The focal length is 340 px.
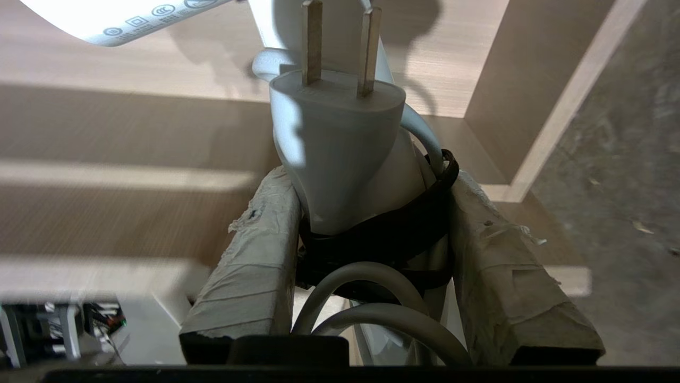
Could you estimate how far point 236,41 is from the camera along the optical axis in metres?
0.331

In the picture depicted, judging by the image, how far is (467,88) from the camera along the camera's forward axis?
36.7 centimetres

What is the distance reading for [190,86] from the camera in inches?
14.14

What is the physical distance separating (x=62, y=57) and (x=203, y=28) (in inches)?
5.86

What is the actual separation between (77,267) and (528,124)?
35.5 centimetres

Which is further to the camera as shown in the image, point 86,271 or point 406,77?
point 406,77

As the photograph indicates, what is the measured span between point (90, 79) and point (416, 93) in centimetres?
34.1

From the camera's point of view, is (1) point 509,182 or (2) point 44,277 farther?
(1) point 509,182

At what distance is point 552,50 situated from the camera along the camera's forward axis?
10.44 inches

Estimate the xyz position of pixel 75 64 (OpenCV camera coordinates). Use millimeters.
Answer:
(-267, -128, 342)

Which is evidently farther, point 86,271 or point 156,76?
point 156,76

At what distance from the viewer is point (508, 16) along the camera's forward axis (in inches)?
12.30

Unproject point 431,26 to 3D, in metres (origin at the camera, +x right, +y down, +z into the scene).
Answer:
(0.086, -0.156, 0.322)

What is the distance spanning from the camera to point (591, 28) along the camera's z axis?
0.760ft

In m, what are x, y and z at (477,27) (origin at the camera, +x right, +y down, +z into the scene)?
(0.130, -0.157, 0.324)

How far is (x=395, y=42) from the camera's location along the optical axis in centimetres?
33.3

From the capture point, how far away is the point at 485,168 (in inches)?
12.88

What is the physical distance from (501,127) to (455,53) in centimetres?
8.8

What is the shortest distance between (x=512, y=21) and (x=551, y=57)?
6.5cm

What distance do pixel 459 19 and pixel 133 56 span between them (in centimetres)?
31.9

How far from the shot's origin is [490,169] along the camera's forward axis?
328mm
